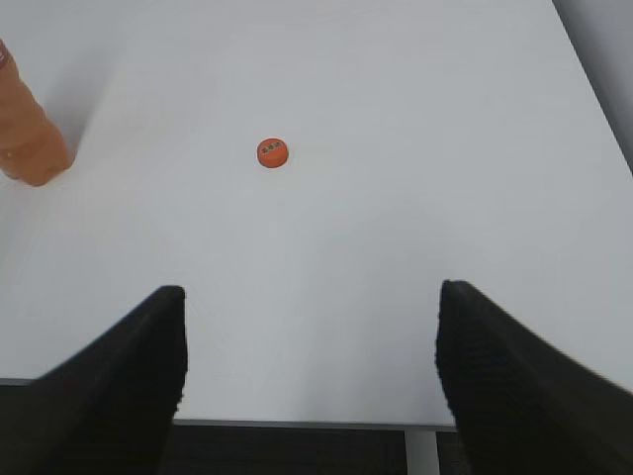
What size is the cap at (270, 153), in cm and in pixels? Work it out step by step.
Actual span ≈ 3.0 cm
Edge pixels: (256, 153), (288, 153)
Span in the image = 288 − 256 = 32 px
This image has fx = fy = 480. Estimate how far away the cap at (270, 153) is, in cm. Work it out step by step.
Depth = focal length × actual span ÷ span in the image = 480 × 3.0 ÷ 32 = 45.0 cm
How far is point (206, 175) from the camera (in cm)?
45.6
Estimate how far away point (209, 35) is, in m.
0.586
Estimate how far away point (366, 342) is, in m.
0.355
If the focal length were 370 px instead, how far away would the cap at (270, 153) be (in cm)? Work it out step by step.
Depth = focal length × actual span ÷ span in the image = 370 × 3.0 ÷ 32 = 34.7 cm
